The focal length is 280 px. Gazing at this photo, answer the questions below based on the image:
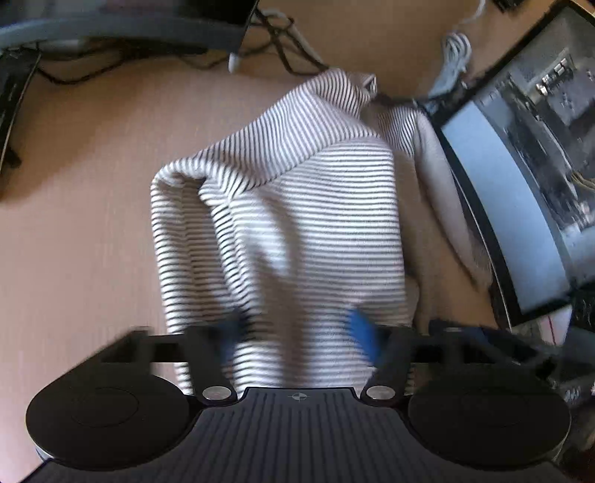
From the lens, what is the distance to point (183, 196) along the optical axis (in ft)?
0.51

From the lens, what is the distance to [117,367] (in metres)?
0.06

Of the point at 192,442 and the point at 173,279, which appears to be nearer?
the point at 192,442

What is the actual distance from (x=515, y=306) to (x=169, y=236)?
1.202 feet

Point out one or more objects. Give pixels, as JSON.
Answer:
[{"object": "desk", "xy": [82, 223]}, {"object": "striped shirt", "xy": [316, 223]}, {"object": "monitor", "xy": [521, 193]}]

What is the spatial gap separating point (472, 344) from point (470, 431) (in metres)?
0.05

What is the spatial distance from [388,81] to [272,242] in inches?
14.50

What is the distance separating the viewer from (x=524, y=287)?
0.25 m

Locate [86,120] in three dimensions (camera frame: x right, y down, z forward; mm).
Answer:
(-166, -102, 157)

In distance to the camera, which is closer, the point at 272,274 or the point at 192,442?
the point at 192,442

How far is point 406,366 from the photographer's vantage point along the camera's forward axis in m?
0.07

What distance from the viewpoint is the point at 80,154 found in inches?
5.83

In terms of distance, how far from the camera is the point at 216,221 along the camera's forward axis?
0.16 meters

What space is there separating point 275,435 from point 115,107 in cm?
24.9

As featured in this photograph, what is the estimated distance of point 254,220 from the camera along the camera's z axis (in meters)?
0.15

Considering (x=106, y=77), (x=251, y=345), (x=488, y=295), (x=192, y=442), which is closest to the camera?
(x=192, y=442)

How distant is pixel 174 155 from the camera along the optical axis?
184 mm

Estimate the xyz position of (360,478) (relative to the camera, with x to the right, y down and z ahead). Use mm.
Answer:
(12, 40, 35)
